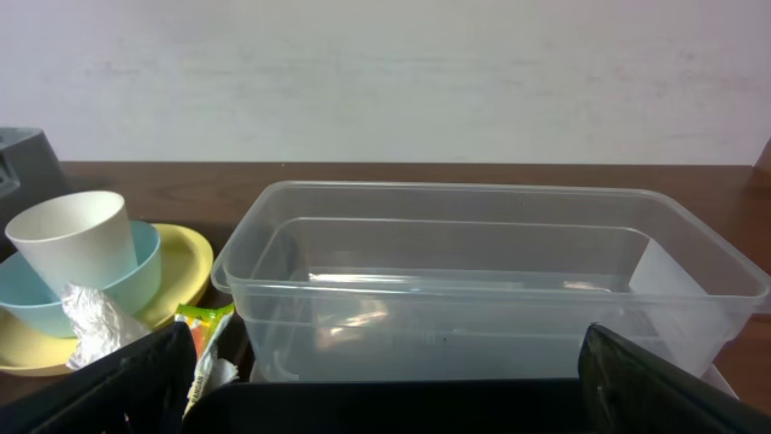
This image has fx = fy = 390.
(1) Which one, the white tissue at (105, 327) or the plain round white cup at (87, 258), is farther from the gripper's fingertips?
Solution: the plain round white cup
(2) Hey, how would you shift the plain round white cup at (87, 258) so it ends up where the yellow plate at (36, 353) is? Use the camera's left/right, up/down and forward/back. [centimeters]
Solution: left 3.9 cm, down 7.2 cm and forward 0.1 cm
